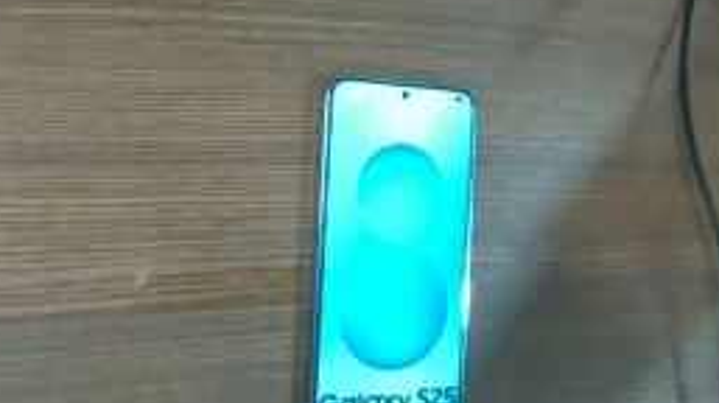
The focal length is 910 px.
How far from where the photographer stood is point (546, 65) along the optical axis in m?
0.424

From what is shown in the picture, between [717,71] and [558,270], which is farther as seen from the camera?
[717,71]

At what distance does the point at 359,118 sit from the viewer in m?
0.373

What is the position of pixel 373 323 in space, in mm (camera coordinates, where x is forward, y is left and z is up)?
(381, -6, -50)

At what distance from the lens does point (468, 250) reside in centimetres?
40.2

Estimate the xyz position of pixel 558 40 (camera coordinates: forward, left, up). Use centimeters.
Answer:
(42.6, -9.5, 7.7)

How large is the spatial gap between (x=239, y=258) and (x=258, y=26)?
0.305 ft

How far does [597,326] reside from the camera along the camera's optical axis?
0.442m

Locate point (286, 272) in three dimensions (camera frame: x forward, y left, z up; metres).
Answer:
(0.372, 0.029, -0.029)

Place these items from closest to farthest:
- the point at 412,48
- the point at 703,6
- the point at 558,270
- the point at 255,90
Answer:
the point at 255,90 → the point at 412,48 → the point at 558,270 → the point at 703,6

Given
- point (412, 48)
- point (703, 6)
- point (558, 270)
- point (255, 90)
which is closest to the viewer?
point (255, 90)

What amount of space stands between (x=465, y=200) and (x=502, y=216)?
2.8 cm

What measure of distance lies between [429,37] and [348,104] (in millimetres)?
54

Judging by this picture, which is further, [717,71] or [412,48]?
[717,71]

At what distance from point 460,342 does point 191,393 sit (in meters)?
0.117

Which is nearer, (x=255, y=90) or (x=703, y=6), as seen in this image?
(x=255, y=90)

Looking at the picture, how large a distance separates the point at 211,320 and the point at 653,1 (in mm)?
271

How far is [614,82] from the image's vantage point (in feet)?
1.449

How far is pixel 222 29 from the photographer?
35.7 cm

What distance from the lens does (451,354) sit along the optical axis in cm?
39.6

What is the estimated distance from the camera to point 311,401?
37.4cm

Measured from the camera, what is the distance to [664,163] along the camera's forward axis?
1.502 ft

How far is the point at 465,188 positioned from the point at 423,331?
0.210 ft
